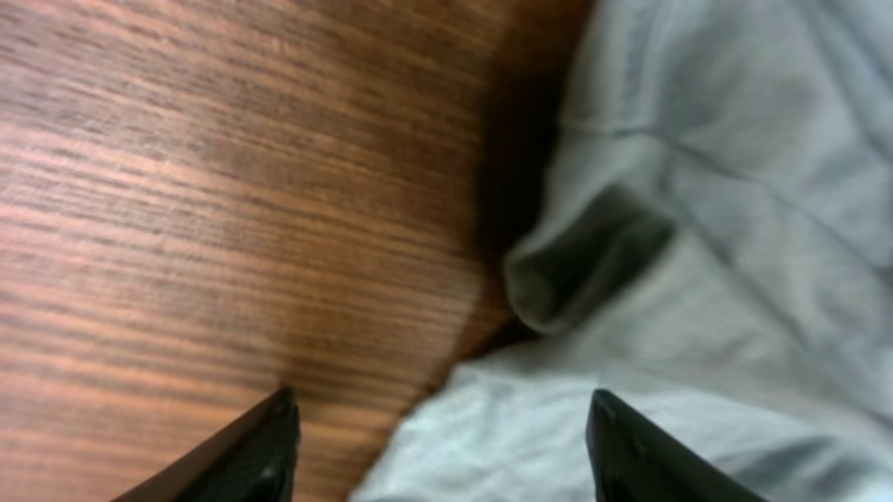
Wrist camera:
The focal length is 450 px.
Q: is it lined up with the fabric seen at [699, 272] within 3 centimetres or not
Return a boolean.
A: false
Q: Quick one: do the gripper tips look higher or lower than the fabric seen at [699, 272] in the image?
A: lower
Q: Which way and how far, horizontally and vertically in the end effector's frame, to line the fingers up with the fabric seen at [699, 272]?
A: 5.0 centimetres to the right, 3.0 centimetres up
